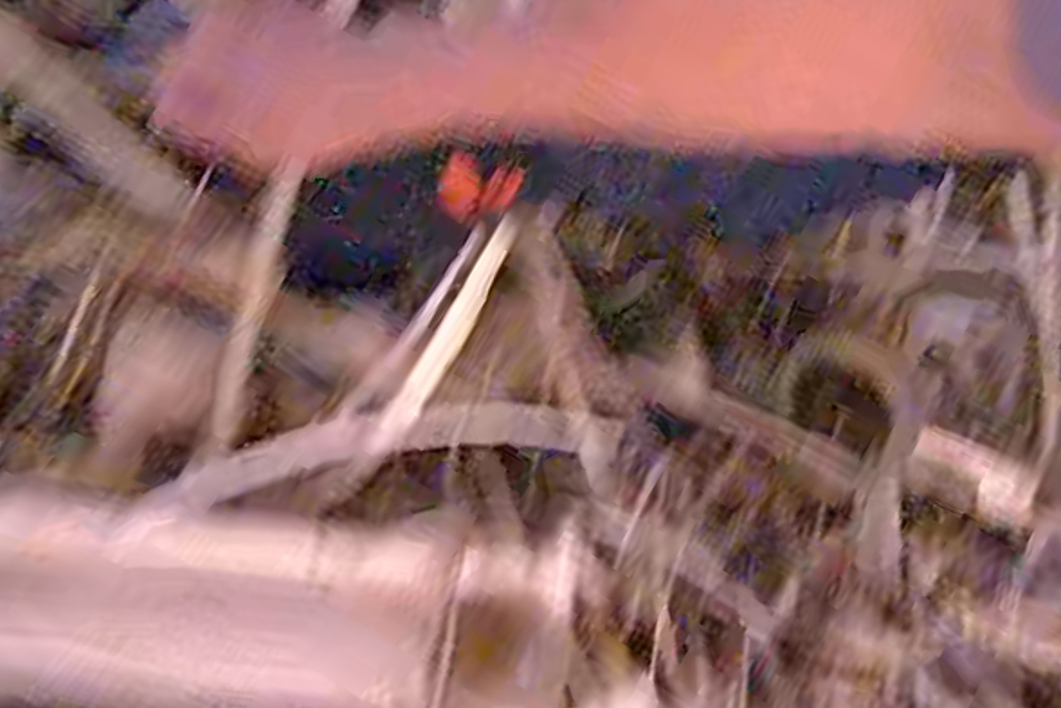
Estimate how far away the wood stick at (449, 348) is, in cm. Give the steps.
Opposite edges: (516, 225), (376, 455)
Physical span ≈ 13.9 cm
Span in pixels = sqrt((516 - 376)^2 + (455 - 225)^2) = 269 px
Focal length ≈ 1010 px
Depth = focal length * physical span / span in pixels = 1010 * 13.9 / 269 = 52.2 cm
